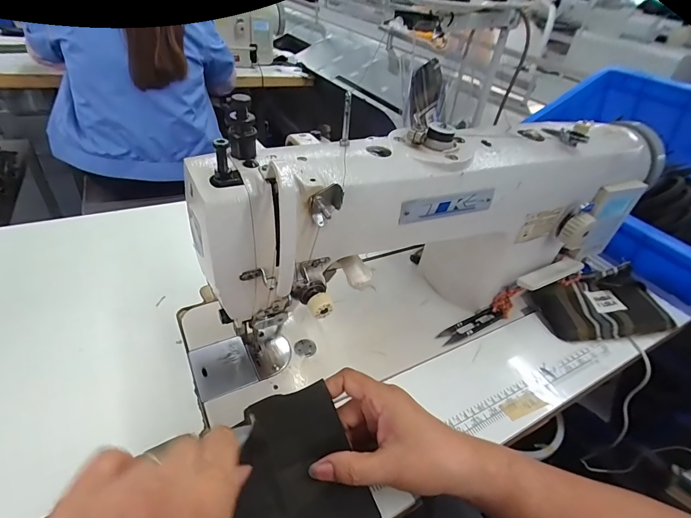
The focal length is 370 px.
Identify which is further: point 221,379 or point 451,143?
point 221,379

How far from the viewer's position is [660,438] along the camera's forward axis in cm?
82.0

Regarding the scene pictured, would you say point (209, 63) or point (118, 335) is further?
point (209, 63)

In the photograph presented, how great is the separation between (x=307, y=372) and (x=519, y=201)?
292mm

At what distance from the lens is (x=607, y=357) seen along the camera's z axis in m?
0.456

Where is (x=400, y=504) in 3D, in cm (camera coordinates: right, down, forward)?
(4.5, 20.0, 29.8)

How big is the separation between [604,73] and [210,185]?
965 mm

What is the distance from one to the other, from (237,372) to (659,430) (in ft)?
3.152

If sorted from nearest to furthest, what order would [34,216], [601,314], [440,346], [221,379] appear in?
[221,379] → [440,346] → [601,314] → [34,216]

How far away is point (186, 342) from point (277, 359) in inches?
4.02

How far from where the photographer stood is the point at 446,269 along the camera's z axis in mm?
505

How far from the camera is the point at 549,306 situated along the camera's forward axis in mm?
491

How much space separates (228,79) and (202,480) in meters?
1.205

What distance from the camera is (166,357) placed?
0.383 meters

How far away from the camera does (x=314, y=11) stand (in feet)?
7.134

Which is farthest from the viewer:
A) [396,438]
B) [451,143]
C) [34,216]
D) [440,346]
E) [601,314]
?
[34,216]

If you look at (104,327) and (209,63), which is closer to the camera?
(104,327)

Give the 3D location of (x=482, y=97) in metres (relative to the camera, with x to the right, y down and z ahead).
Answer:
(0.270, -0.319, 0.719)

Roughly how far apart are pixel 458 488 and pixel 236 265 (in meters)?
0.228

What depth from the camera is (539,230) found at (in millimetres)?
434

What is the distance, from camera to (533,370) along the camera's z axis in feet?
1.386

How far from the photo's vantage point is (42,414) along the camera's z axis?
321mm

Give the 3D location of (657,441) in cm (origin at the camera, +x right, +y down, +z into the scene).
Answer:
(70.3, 41.0, 82.3)
